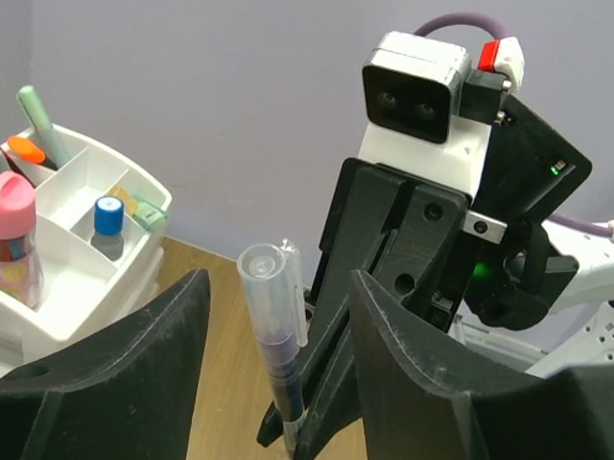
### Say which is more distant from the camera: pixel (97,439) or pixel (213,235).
Pixel (213,235) is further away.

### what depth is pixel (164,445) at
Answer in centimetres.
Around 10.1 cm.

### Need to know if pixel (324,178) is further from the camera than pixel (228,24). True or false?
true

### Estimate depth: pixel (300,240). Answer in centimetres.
It's roughly 87.0 cm from the lens.

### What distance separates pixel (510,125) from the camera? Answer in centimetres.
Around 27.2 cm.

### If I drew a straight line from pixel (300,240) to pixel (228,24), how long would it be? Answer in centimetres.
approx 38.0 cm

